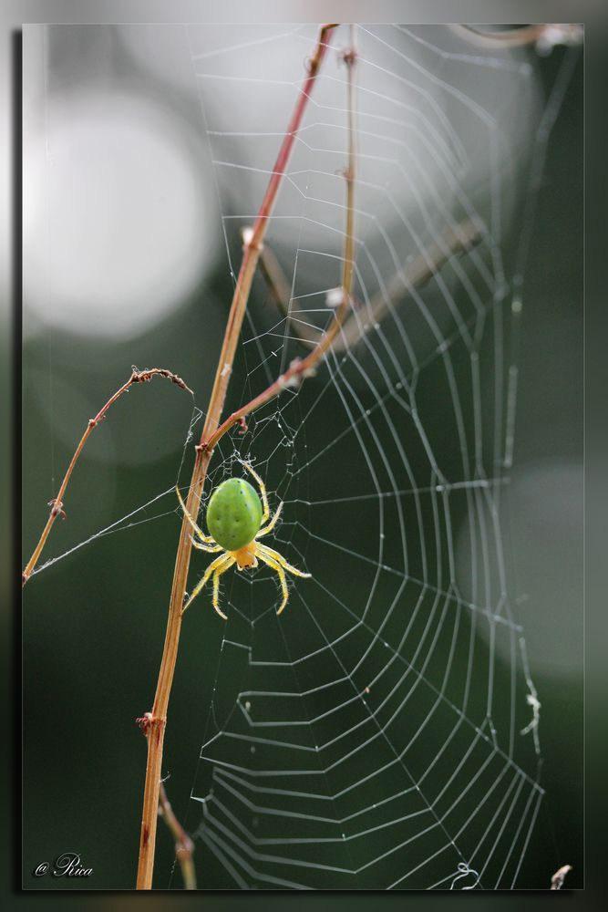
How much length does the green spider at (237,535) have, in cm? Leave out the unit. 1.2
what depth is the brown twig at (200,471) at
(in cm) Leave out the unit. 8.1
